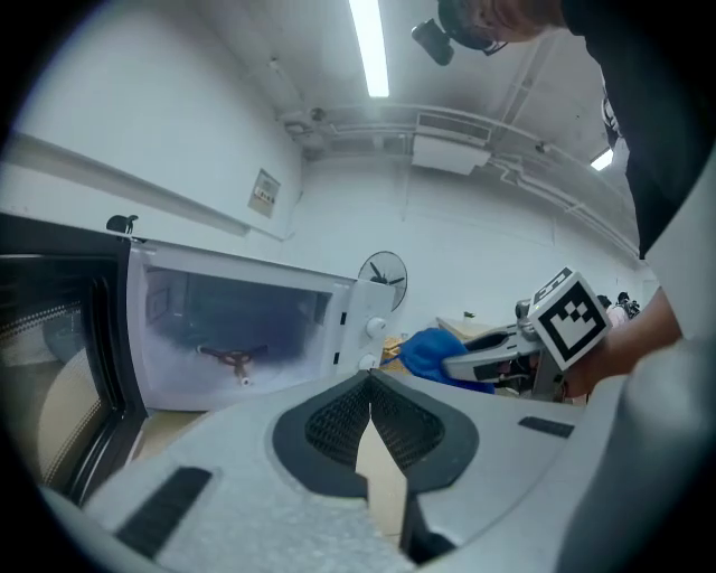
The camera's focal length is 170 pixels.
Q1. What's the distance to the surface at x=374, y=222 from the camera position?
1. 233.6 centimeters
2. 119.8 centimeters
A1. 1. 233.6 centimeters

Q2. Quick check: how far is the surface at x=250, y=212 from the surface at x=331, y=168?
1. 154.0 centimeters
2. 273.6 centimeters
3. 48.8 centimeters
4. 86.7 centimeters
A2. 1. 154.0 centimeters

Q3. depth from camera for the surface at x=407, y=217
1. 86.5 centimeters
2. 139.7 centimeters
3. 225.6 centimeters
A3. 3. 225.6 centimeters

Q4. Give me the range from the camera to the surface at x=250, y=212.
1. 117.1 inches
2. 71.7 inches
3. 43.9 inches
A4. 2. 71.7 inches

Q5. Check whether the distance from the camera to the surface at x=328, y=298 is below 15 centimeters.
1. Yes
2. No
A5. 2. No

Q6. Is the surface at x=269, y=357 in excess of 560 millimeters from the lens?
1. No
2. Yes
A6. 1. No

